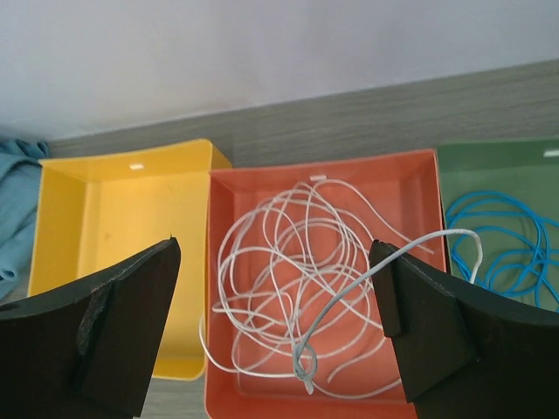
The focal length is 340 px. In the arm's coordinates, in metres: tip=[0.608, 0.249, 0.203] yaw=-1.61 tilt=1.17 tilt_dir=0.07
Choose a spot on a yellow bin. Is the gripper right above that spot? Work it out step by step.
Yellow bin: at (109, 205)
Spot straight below the gripper: (322, 280)
Offset right in the image ≈ -0.236 m
Offset up in the image ≈ 0.083 m
Image right, in the arm's axes = (cos(yaw), sin(yaw)) = (cos(-1.61), sin(-1.61)) = (-0.039, -0.999)
Image up, in the arm's axes = (-sin(yaw), cos(yaw)) = (0.999, -0.039)
Move = offset right * image right + offset up * image up = -0.236 * (-0.039, -0.999) + 0.083 * (0.999, -0.039) = (0.092, 0.233) m
New position = tip + move = (0.608, 0.249) + (0.092, 0.233) = (0.700, 0.482) m
Length of the move = sqrt(0.092^2 + 0.233^2) = 0.251 m
Lined up (within 0.02 m)? 0.251 >= 0.02, so no
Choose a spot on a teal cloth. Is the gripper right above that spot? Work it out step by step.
Teal cloth: at (20, 168)
Spot straight below the gripper: (322, 280)
Offset right in the image ≈ -0.319 m
Offset up in the image ≈ 0.117 m
Image right, in the arm's axes = (cos(yaw), sin(yaw)) = (cos(-1.61), sin(-1.61)) = (-0.039, -0.999)
Image up, in the arm's axes = (-sin(yaw), cos(yaw)) = (0.999, -0.039)
Move = offset right * image right + offset up * image up = -0.319 * (-0.039, -0.999) + 0.117 * (0.999, -0.039) = (0.129, 0.314) m
New position = tip + move = (0.608, 0.249) + (0.129, 0.314) = (0.737, 0.563) m
Length of the move = sqrt(0.129^2 + 0.314^2) = 0.339 m
Lined up (within 0.02 m)? 0.339 >= 0.02, so no
